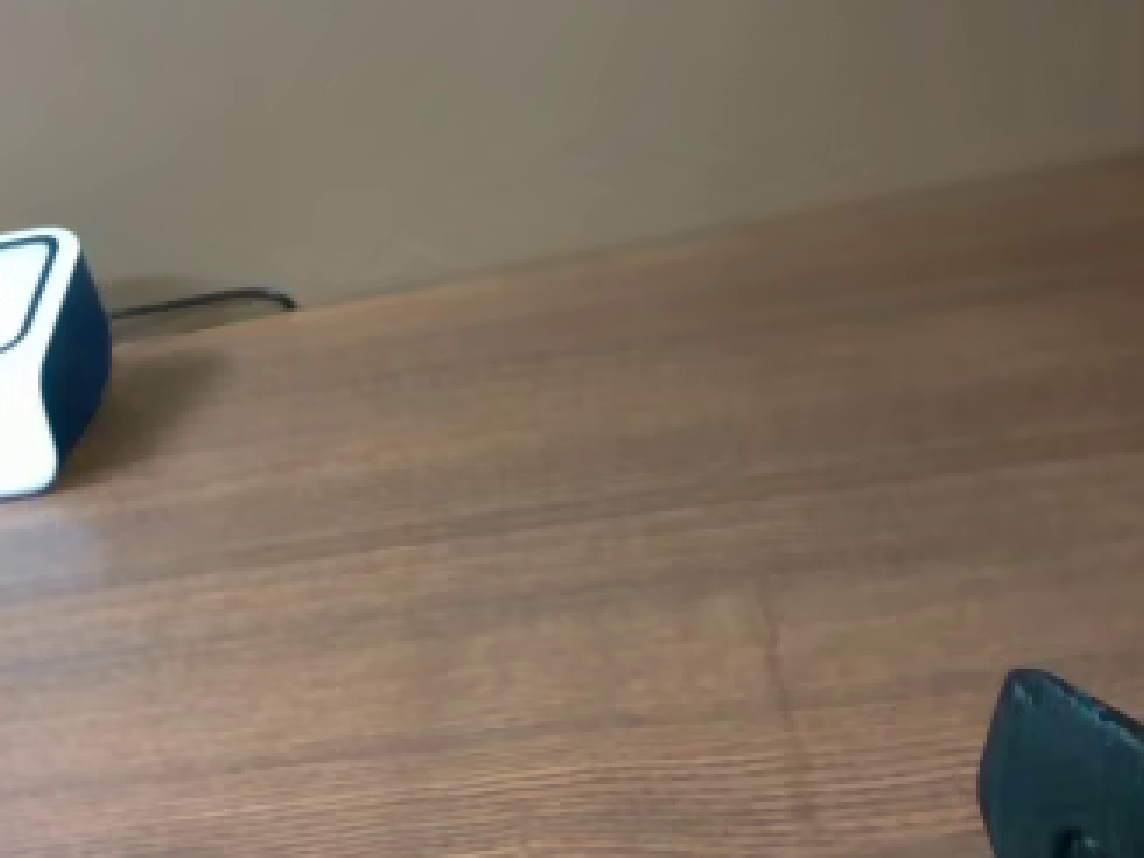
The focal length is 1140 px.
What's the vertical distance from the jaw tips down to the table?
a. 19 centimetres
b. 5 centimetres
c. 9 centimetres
a
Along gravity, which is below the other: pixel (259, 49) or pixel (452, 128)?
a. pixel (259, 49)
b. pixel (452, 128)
b
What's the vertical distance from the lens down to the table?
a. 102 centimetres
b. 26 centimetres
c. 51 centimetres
b
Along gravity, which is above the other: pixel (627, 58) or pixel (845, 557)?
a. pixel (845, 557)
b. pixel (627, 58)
b
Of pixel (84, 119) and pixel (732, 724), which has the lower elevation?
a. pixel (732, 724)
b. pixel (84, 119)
a
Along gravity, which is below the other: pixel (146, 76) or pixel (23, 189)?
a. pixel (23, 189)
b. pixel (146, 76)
a
